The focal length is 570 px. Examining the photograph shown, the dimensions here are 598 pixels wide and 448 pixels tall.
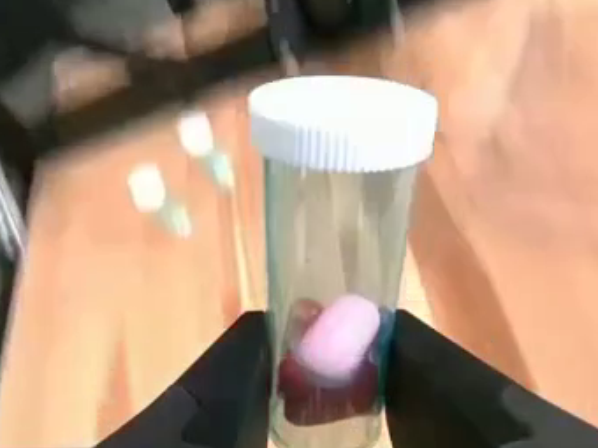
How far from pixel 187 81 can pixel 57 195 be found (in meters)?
0.179

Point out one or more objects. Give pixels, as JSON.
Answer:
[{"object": "pale clear medicine bottle", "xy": [336, 255]}]

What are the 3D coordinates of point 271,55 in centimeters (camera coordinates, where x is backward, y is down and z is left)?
(-56.0, -16.5, 2.7)

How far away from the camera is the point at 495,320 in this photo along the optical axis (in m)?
0.354

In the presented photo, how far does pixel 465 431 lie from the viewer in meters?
0.066

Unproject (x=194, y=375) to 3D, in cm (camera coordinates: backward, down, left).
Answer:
(-7.7, 2.1, 1.4)

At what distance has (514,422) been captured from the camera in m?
0.064

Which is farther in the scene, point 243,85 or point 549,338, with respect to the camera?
point 243,85

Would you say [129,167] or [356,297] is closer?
[356,297]

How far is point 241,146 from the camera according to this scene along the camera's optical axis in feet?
1.719

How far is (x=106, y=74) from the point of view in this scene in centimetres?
64.8

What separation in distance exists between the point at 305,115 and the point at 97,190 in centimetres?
52.7

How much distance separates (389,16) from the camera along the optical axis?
540 mm

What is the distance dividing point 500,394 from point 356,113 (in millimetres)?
40

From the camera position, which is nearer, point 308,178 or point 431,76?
point 308,178

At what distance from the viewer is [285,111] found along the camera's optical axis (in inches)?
3.03

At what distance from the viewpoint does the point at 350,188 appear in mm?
74

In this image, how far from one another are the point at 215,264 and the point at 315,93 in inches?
14.97
